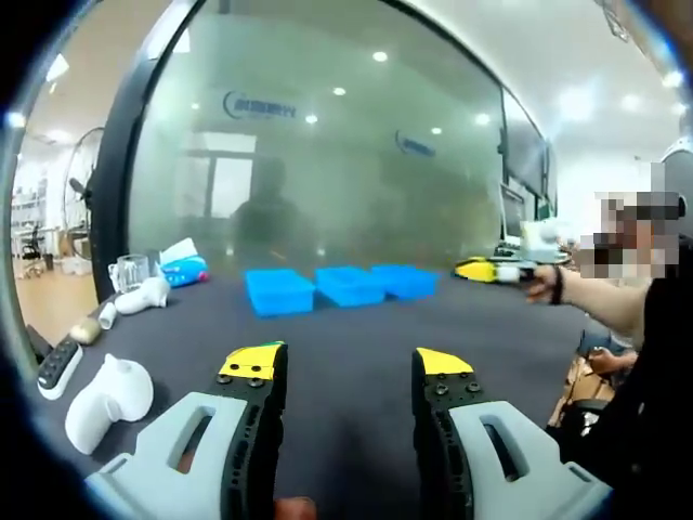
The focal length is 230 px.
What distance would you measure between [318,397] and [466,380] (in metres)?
0.207

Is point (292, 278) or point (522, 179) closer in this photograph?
point (292, 278)

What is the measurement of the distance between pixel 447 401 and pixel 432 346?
33.0cm

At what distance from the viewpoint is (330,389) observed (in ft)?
0.786

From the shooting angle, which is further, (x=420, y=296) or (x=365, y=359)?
(x=420, y=296)

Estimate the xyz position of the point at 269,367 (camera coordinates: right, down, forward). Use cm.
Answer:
(-3.5, 4.6, 8.1)

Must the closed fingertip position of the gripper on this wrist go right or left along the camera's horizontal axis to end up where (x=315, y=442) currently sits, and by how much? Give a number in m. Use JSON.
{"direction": "left", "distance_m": 0.031}

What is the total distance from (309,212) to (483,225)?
0.968 metres

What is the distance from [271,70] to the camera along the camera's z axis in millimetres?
582

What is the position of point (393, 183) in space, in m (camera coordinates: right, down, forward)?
(0.152, -0.274, 0.841)

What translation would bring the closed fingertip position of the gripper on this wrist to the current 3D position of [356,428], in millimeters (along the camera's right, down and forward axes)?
(5, 114, 49)

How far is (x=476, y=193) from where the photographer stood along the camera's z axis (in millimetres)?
1092

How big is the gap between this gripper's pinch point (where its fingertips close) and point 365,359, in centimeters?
22.2

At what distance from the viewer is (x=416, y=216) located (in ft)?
2.963

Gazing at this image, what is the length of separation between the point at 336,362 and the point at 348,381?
5.2 centimetres

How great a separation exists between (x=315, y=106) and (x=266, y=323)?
70.5 centimetres

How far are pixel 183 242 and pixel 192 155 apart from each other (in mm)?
269

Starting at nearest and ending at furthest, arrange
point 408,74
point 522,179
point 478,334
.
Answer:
point 478,334, point 522,179, point 408,74

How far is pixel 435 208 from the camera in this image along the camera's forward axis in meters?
0.950

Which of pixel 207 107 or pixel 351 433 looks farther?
pixel 207 107

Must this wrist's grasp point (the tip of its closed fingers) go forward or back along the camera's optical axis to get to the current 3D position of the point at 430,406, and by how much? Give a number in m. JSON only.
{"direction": "back", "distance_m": 0.064}

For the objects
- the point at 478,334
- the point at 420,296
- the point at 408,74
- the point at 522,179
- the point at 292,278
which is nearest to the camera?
the point at 478,334

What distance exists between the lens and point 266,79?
58.3 centimetres

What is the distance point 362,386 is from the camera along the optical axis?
24.8 centimetres

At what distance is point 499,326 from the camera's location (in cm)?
41.1

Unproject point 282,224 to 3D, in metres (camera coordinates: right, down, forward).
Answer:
(-0.218, -0.093, 0.671)

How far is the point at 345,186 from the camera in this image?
29.70 inches
